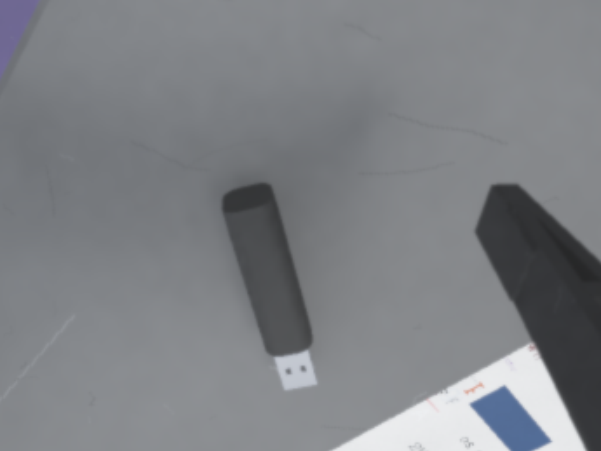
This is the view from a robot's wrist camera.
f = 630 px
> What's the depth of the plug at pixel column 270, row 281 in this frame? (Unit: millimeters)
Around 136 millimeters.
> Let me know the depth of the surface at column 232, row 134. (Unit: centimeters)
About 13.2 centimeters.
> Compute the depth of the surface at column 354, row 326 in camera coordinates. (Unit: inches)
Looks like 6.2 inches.
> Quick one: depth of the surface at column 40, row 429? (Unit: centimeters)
Estimated at 16.9 centimeters.
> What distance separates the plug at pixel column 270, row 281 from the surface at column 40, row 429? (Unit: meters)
I'd say 0.085 meters.
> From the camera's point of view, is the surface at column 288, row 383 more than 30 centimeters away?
No.
